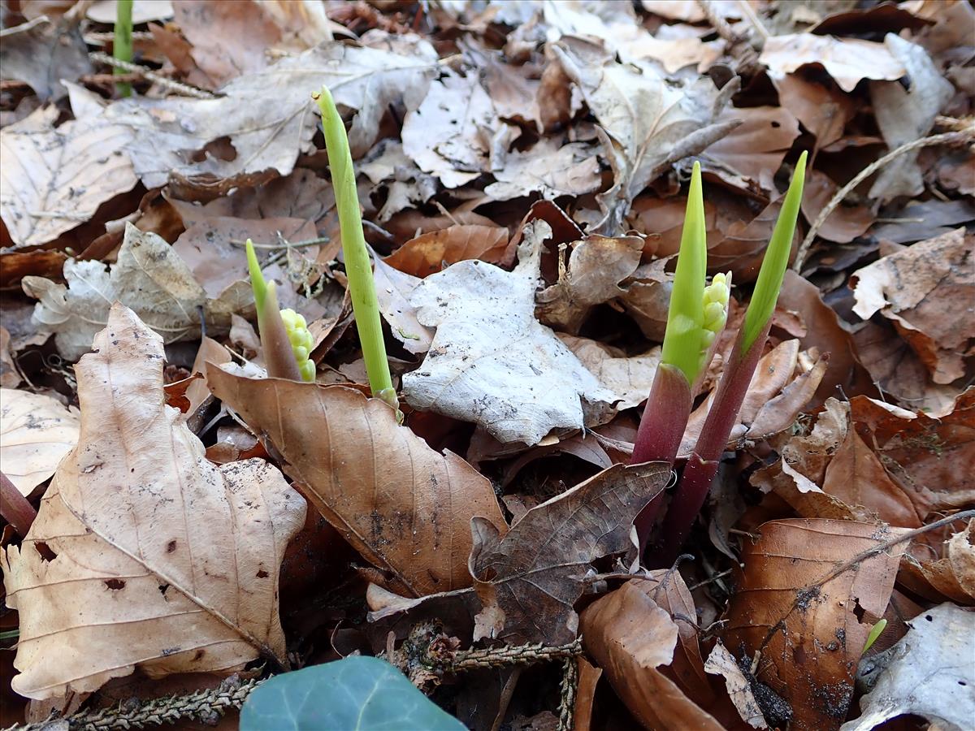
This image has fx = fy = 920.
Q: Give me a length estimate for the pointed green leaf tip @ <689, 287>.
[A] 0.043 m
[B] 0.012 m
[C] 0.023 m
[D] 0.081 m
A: A
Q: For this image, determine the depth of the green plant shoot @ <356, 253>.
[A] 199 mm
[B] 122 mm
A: A
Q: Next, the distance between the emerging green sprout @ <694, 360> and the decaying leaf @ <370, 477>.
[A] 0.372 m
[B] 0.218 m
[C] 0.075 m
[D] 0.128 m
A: C
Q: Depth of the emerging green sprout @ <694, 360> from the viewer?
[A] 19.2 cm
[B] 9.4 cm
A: A
